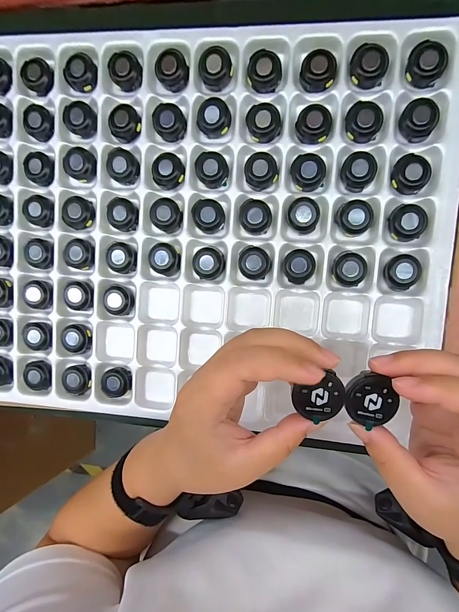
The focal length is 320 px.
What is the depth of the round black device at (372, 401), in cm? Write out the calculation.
Endpoints: (369, 371), (369, 430)
True size ≈ 3.4 cm
Apparent size = 430 − 371 = 59 px
Depth = focal length × true size / apparent size = 320 × 3.4 / 59 = 18.4 cm
